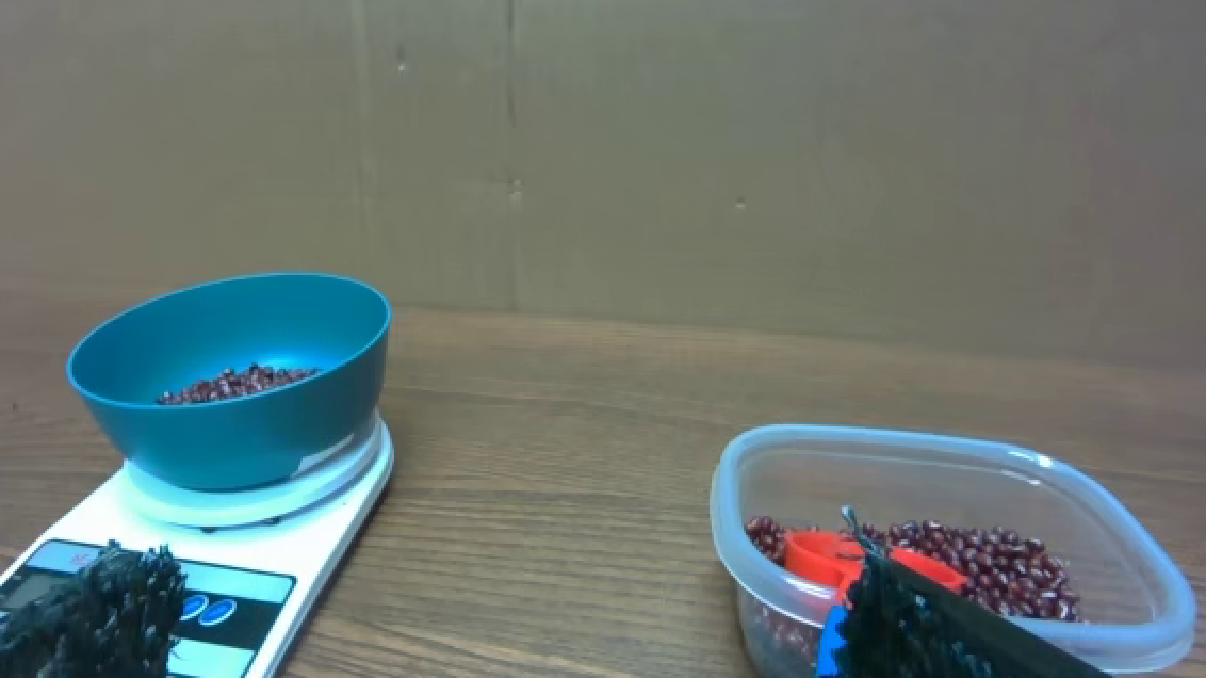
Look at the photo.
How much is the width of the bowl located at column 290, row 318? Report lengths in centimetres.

about 13.9 cm

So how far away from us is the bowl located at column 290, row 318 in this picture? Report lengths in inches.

about 17.9 in

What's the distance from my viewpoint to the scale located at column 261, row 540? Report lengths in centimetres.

about 34.1 cm

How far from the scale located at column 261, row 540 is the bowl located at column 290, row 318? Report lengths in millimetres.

about 162 mm

